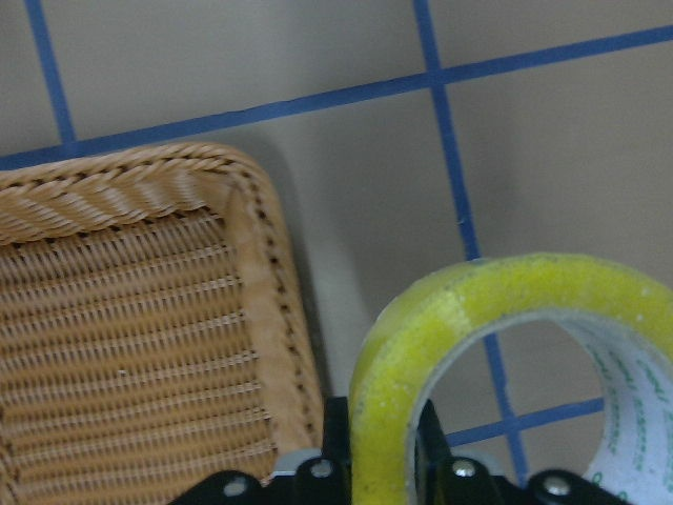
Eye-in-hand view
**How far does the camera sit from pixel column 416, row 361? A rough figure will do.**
approx. 13 cm

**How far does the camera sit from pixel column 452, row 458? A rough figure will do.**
approx. 12 cm

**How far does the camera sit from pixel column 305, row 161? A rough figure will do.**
approx. 31 cm

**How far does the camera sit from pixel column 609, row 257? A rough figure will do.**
approx. 32 cm

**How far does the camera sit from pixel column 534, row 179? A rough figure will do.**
approx. 32 cm

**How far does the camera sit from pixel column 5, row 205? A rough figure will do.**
approx. 27 cm

